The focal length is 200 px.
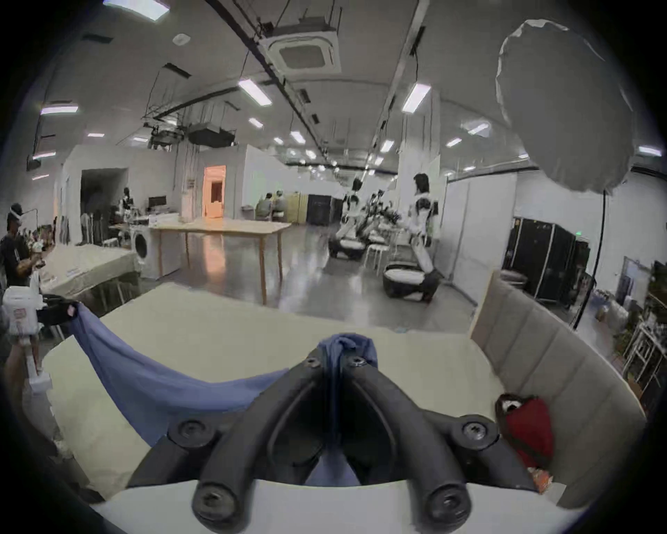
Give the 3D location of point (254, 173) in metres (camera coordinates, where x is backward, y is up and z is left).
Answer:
(-6.531, 3.544, 2.972)

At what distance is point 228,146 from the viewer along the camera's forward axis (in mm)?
5666

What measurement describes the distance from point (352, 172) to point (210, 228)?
696.1 cm

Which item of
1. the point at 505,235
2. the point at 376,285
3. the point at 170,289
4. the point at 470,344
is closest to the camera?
the point at 470,344

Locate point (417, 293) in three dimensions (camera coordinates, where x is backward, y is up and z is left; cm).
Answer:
(-223.9, -31.9, -102.0)

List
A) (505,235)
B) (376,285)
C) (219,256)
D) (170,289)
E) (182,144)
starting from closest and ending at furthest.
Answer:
1. (170,289)
2. (505,235)
3. (376,285)
4. (219,256)
5. (182,144)

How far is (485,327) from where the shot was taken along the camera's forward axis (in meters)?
0.764

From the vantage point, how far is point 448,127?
16.894 feet

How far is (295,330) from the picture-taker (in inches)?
34.76

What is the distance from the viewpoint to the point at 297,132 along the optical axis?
19.442ft

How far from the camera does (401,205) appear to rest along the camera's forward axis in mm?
5249

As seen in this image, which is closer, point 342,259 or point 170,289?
point 170,289

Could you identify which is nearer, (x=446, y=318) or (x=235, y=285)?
(x=446, y=318)

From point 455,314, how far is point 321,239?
171.53 inches

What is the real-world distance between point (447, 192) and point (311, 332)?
144.19 inches

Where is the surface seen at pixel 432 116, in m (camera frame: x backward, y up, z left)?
(-4.205, 4.415, -2.914)

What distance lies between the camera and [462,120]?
453.7cm

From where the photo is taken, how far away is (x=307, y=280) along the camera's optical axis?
2770mm

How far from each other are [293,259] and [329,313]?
1.981 m

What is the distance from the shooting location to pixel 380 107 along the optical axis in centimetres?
534.8

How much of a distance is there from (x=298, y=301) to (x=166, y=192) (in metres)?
7.260

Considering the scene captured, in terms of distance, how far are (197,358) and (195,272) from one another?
2.540m
